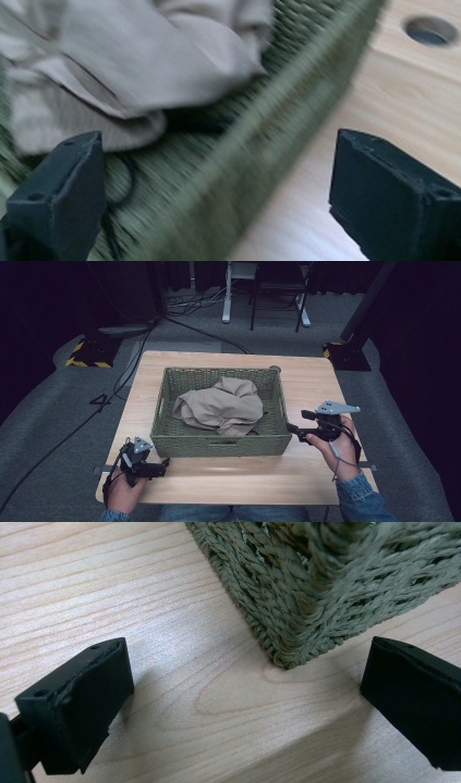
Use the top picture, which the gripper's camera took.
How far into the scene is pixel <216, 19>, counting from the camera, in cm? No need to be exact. approx. 27 cm
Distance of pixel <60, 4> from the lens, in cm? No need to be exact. approx. 23 cm
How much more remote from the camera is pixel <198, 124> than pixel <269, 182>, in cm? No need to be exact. approx. 6 cm
